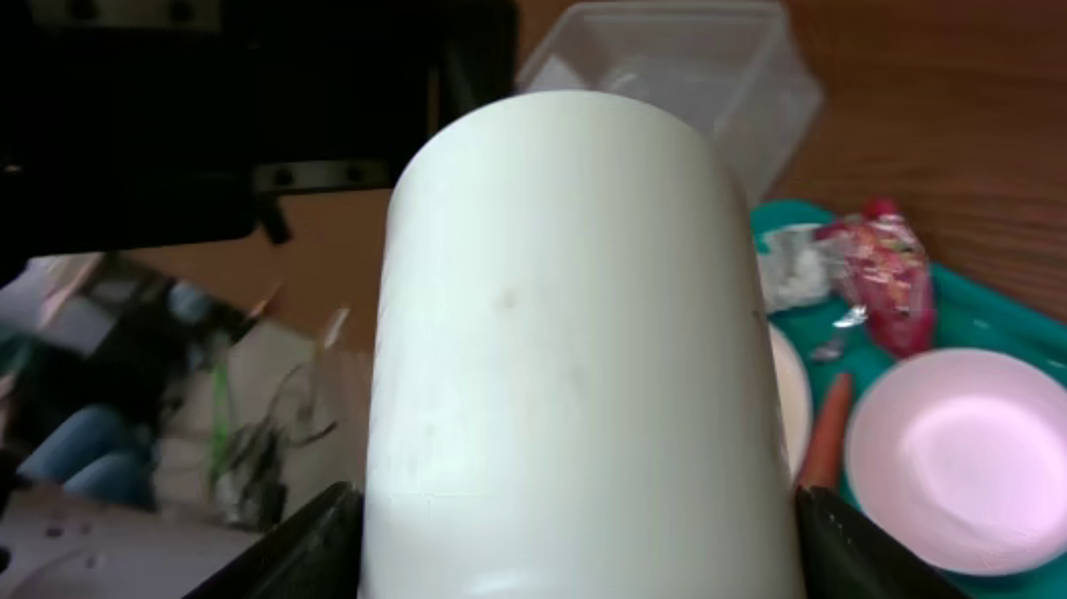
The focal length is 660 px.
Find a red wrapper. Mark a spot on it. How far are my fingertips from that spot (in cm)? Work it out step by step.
Where the fingertips would meet: pixel (577, 523), depth ≈ 9.5 cm
Red wrapper: pixel (875, 250), depth ≈ 45.6 cm
Ahead = object depth - fingertip depth = 45.6 - 9.5 = 36.1 cm
Right of the fingertips ≈ 20.7 cm
Down from the fingertips ≈ -5.6 cm
Total distance = √(ahead² + right² + down²) = √(36.1² + 20.7² + (-5.6)²) = 42.0 cm
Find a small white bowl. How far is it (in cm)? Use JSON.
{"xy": [974, 447], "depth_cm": 38.1}
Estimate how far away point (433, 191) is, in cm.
10.8
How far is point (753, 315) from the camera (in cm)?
10.7
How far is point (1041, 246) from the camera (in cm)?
42.0
